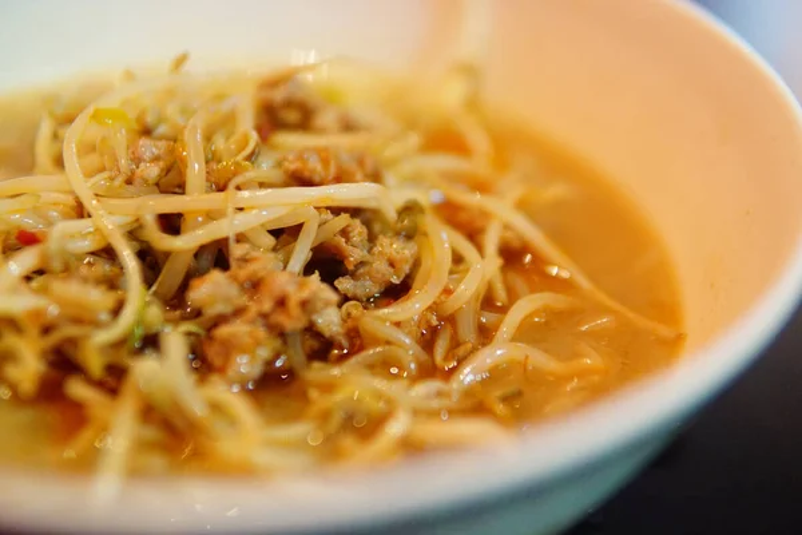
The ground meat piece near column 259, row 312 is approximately one inch in width.
